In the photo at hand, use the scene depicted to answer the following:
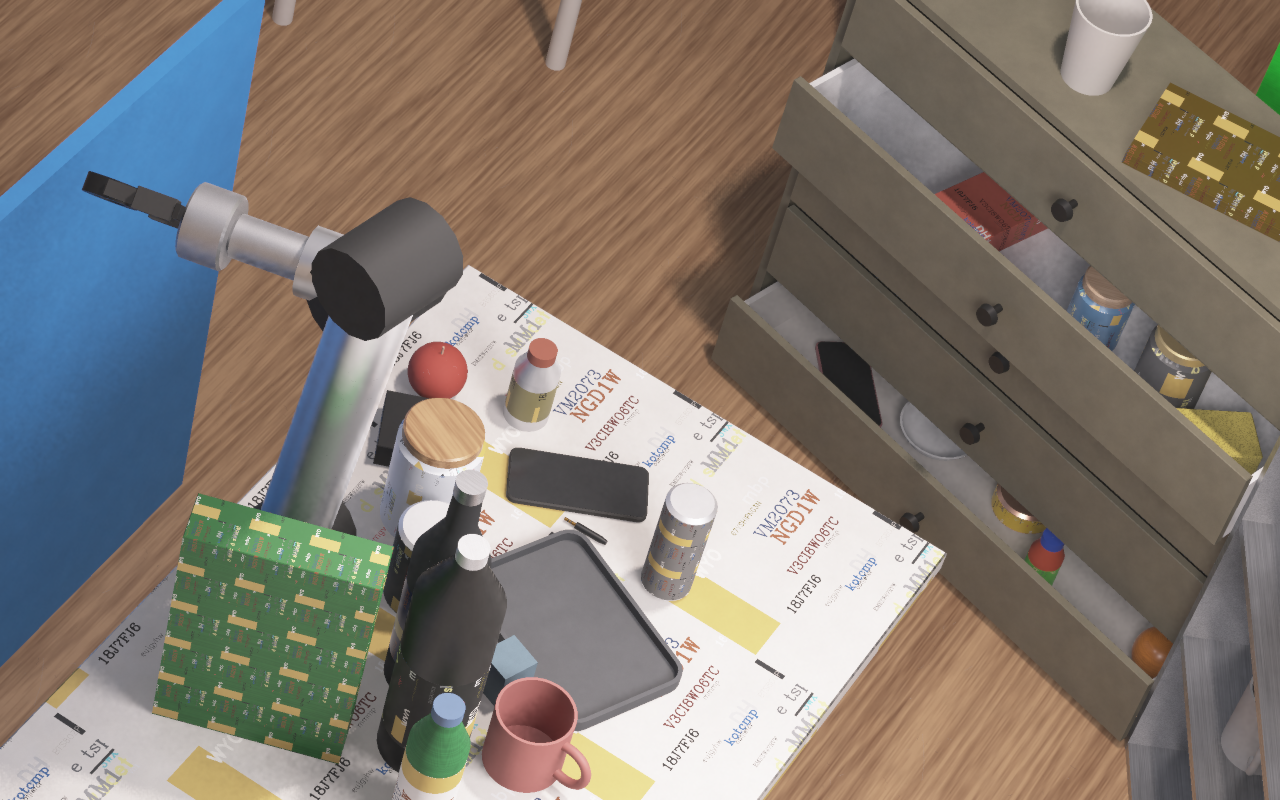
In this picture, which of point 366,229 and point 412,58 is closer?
point 366,229

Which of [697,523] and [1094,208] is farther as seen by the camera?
[1094,208]

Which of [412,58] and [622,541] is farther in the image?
[412,58]

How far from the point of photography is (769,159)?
17.123 feet

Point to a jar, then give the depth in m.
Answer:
(431, 455), 3.734 m

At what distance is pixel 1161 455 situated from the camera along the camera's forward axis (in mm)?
4353

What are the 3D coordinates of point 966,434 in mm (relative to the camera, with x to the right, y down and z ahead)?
(401, 42, 4675)

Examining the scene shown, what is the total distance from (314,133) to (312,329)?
34.7 cm

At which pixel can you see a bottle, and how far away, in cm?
[533, 386], 391.4 cm

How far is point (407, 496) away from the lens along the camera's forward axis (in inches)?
148.93

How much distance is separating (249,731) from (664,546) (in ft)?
1.51

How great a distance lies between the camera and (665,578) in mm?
3830

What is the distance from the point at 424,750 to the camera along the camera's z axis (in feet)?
11.52

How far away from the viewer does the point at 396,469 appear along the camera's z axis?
12.394 feet

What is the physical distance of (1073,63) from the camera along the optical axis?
14.353 feet

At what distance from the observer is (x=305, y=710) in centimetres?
359.8

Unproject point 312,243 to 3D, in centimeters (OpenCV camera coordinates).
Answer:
(-30.3, -14.5, 351.9)

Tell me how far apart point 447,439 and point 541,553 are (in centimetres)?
18.6

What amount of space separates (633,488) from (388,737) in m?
0.44
